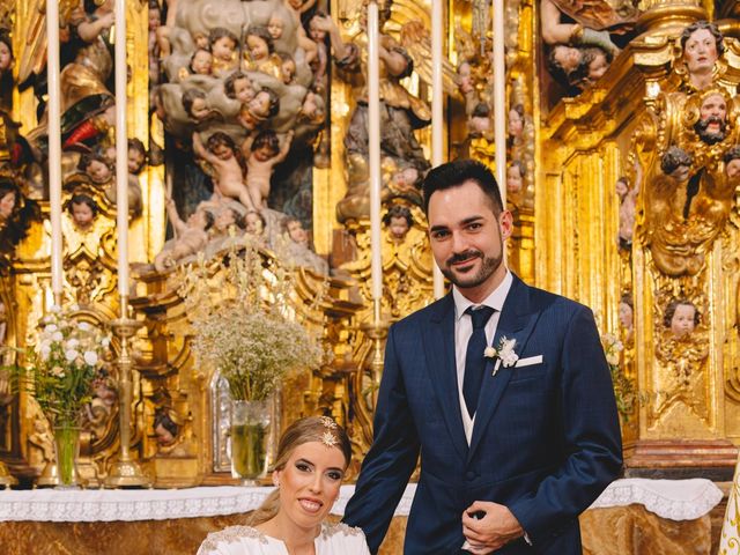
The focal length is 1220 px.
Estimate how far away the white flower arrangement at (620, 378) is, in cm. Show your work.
Opposite edges: (608, 334), (628, 421)
Physical span ≈ 39.5 cm
Span in the image = √((628 - 608)² + (421 - 334)²) = 89 px
Depth = focal length · physical span / span in the image = 1220 · 39.5 / 89 = 541.5 cm
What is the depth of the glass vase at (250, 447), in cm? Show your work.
Opposite edges: (251, 400), (246, 484)
Physical span ≈ 33.9 cm
Span in the image = √((251 - 246)² + (484 - 400)²) = 84 px
Depth = focal length · physical span / span in the image = 1220 · 33.9 / 84 = 492.4 cm
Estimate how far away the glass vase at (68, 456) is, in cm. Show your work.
Opposite edges: (67, 426), (67, 487)
Physical span ≈ 24.6 cm
Span in the image = 487 - 426 = 61 px
Depth = focal length · physical span / span in the image = 1220 · 24.6 / 61 = 492.0 cm
